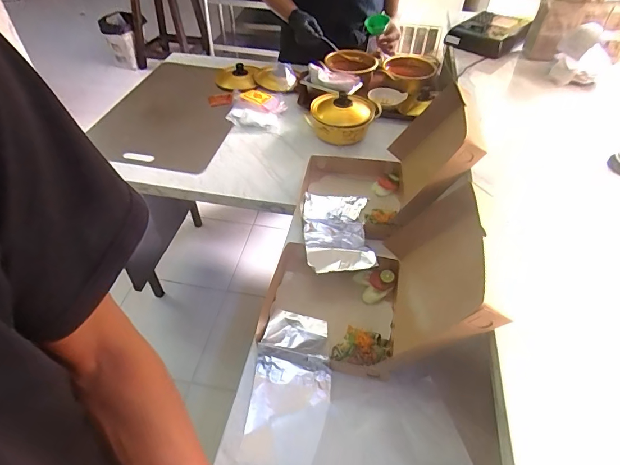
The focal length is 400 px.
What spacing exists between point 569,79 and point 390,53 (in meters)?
0.585

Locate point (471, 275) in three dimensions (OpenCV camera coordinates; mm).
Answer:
(278, 74, 692)

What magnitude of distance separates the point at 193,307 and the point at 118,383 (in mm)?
1344

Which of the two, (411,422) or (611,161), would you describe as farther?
(611,161)

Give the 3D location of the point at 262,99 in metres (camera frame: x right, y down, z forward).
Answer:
(-0.146, -0.409, 1.224)

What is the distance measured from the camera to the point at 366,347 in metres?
0.666

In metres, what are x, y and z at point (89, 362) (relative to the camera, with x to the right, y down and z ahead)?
(-0.182, 0.107, 0.329)

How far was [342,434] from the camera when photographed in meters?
0.612

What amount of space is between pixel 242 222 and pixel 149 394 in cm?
157.9

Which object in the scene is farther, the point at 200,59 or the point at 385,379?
the point at 200,59

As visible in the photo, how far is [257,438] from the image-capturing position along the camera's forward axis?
606 millimetres

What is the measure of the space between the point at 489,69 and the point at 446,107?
27.9 centimetres

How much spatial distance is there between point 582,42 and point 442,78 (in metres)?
0.385

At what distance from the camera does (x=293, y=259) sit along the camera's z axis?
805 mm

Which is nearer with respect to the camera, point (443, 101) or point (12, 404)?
point (12, 404)

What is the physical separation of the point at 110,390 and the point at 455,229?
555mm

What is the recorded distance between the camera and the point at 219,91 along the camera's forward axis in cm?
132.8

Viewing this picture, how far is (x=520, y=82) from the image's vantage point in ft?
3.108

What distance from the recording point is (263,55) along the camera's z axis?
8.857 ft

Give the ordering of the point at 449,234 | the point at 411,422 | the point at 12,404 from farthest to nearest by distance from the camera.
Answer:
the point at 449,234
the point at 411,422
the point at 12,404

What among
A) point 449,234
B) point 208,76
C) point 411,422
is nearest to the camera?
point 411,422

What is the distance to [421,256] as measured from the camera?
0.742 metres

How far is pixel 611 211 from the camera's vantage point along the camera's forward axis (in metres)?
1.016
